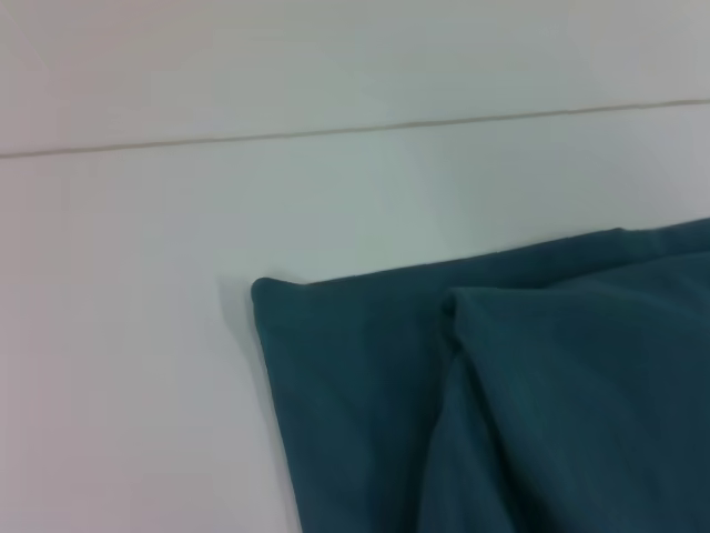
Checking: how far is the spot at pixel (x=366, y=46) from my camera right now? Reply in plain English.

The spot at pixel (x=366, y=46) lies at roughly 35.8 centimeters from the camera.

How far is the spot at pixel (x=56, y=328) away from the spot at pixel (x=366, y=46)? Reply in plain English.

The distance separating the spot at pixel (x=56, y=328) and the spot at pixel (x=366, y=46) is roughly 21.2 centimeters.

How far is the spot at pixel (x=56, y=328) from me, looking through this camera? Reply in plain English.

The spot at pixel (x=56, y=328) sits 25.0 centimeters from the camera.

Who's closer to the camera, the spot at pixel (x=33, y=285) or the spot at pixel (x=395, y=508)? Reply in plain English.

Looking at the spot at pixel (x=33, y=285) and the spot at pixel (x=395, y=508), the camera sits closer to the spot at pixel (x=395, y=508).

